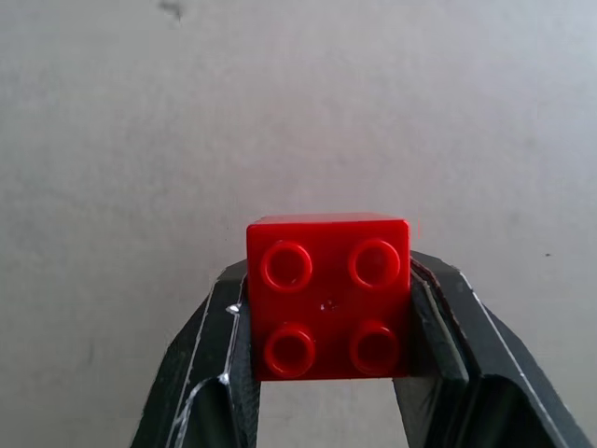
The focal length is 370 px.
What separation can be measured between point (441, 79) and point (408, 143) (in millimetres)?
28

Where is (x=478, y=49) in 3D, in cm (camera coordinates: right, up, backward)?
(7.0, 6.7, -13.7)

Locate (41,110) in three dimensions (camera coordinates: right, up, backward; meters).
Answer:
(-0.084, 0.038, -0.121)

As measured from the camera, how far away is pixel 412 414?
0.07 m

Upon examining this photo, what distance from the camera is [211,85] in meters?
0.13

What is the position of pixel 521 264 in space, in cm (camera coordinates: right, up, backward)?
(8.4, -1.4, -13.2)

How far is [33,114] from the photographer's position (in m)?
0.12

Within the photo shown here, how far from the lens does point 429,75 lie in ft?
0.44

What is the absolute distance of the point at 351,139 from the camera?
130 millimetres

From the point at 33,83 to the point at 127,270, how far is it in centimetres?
7.1

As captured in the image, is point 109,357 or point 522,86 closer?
point 109,357

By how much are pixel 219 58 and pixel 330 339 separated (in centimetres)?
10.4

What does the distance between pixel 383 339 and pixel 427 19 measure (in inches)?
4.89

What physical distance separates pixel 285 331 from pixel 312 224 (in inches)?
0.83

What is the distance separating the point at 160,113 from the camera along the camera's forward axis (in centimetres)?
12.5

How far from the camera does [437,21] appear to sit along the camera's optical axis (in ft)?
0.45

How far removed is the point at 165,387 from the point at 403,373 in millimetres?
43

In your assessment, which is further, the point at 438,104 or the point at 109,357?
the point at 438,104

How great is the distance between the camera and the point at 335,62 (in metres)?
0.13

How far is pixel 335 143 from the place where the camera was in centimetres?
13.0
